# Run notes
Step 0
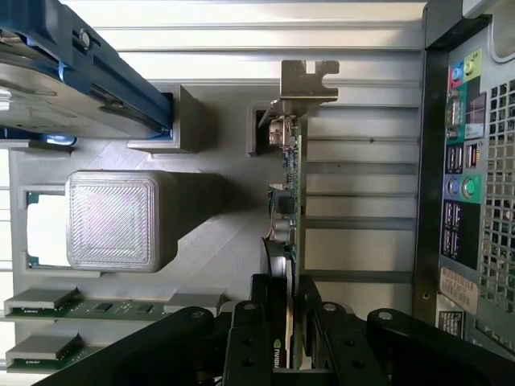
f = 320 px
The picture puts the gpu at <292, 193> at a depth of 15.5 cm.
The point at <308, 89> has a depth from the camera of 10.4 cm.
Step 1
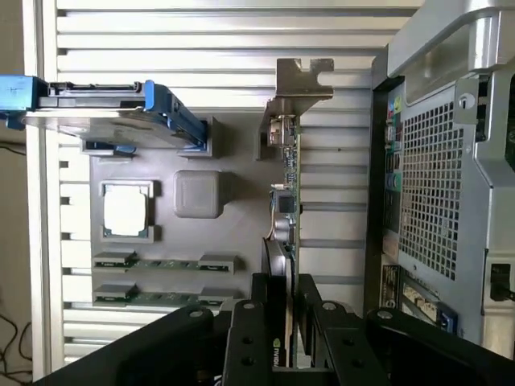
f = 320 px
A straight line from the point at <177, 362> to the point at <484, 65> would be 19.8 cm long.
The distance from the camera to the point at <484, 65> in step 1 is 16.4 cm.
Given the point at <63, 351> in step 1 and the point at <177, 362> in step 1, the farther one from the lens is the point at <63, 351> in step 1.
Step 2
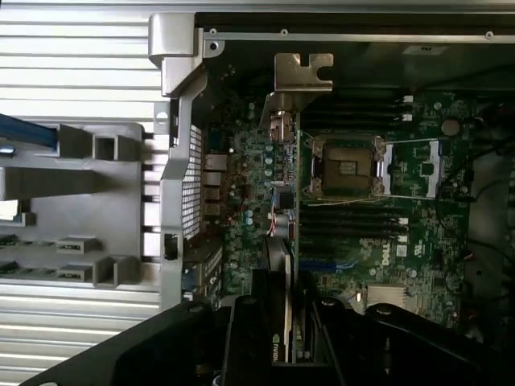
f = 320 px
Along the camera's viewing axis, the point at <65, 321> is 41.8 cm out.
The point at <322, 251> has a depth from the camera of 37.2 cm.
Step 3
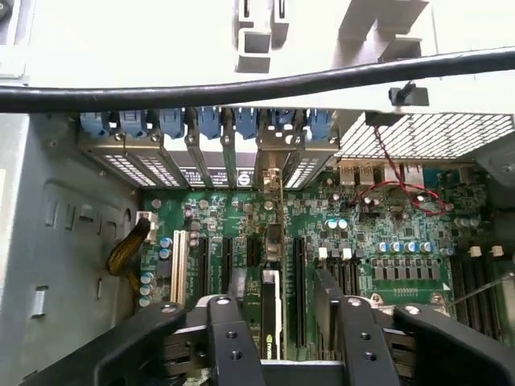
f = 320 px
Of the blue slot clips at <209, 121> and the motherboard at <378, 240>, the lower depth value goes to the blue slot clips.
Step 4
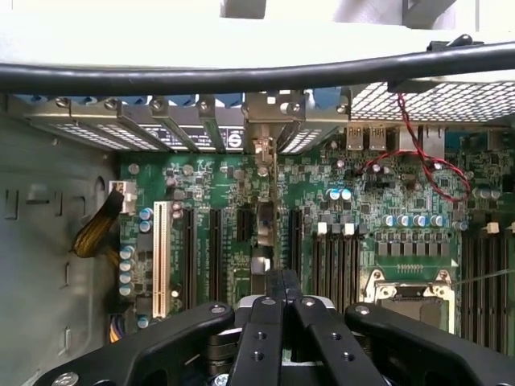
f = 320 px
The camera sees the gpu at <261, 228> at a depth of 18.5 cm.
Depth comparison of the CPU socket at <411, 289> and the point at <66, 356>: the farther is the CPU socket at <411, 289>.
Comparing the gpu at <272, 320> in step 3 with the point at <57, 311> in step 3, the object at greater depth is the gpu at <272, 320> in step 3.
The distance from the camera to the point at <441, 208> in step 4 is 25.7 cm.
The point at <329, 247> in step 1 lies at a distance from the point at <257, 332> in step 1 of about 25.9 cm.
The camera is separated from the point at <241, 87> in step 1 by 33.2 cm.
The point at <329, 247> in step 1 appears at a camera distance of 33.7 cm.
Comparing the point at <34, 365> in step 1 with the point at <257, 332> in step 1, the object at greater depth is the point at <34, 365> in step 1.
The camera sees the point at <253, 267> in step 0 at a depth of 23.0 cm.
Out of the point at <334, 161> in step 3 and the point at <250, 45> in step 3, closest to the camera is the point at <334, 161> in step 3.
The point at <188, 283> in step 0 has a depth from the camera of 23.3 cm.
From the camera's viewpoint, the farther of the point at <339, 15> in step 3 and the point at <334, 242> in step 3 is the point at <339, 15> in step 3.
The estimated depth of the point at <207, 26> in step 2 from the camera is 22.1 cm.
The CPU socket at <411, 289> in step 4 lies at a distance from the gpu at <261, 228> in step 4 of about 15.0 cm.
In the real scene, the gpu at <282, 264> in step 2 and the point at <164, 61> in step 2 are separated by 16.9 cm, point to point.
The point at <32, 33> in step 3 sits 32.2 cm from the camera.
